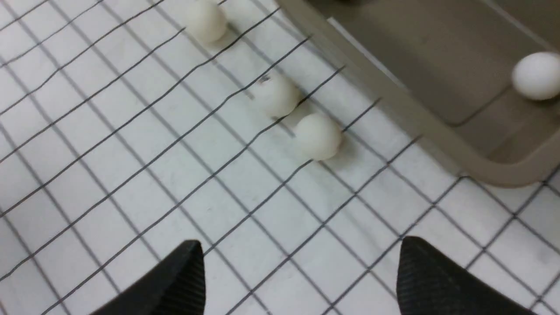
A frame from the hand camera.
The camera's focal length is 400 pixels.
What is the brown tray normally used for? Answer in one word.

Holding

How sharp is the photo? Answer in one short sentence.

The photo is somewhat soft and blurry.

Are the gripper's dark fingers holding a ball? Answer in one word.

No

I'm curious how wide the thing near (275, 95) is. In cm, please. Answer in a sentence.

The real-world width of the thing near (275, 95) is close to 4.0 centimeters.

